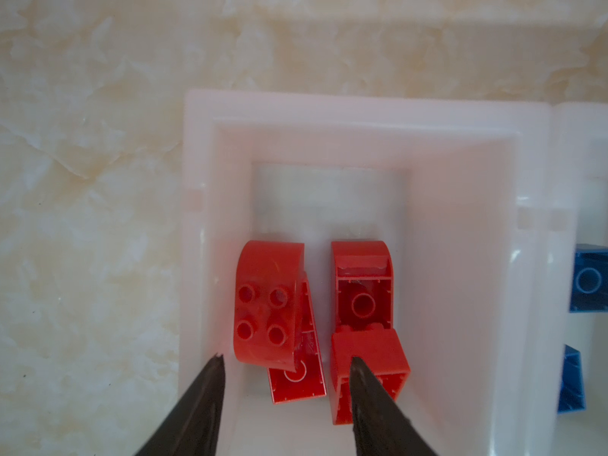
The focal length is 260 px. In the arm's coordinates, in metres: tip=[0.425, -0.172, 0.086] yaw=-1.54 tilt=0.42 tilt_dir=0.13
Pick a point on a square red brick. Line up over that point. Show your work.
Square red brick: pixel (381, 357)
Going straight down, the gripper lands at: (286, 335)
Gap right in the picture ≈ 0.044 m
Gap up in the picture ≈ -0.008 m
Picture right, in the arm's axes = (cos(yaw), sin(yaw)) = (cos(-1.54), sin(-1.54)) = (0.031, -1.000)
Picture up, in the arm's axes = (-sin(yaw), cos(yaw)) = (1.000, 0.031)
Move = gap right × picture right + gap up × picture up = 0.044 × (0.031, -1.000) + (-0.008) × (1.000, 0.031) = (-0.007, -0.044) m
New position = tip + move = (0.425, -0.172) + (-0.007, -0.044) = (0.418, -0.216) m
Distance to move = √((-0.007)² + (-0.044)²) = 0.045 m
Already lined up (within 0.02 m)? 0.045 ≥ 0.02, so no
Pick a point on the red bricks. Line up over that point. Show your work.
Red bricks: pixel (267, 311)
Going straight down, the gripper lands at: (286, 335)
Gap right in the picture ≈ -0.010 m
Gap up in the picture ≈ 0.009 m
Picture right, in the arm's axes = (cos(yaw), sin(yaw)) = (cos(-1.54), sin(-1.54)) = (0.031, -1.000)
Picture up, in the arm's axes = (-sin(yaw), cos(yaw)) = (1.000, 0.031)
Move = gap right × picture right + gap up × picture up = -0.010 × (0.031, -1.000) + 0.009 × (1.000, 0.031) = (0.009, 0.010) m
New position = tip + move = (0.425, -0.172) + (0.009, 0.010) = (0.434, -0.162) m
Distance to move = √(0.009² + 0.010²) = 0.013 m
Already lined up (within 0.02 m)? 0.013 < 0.02, so yes
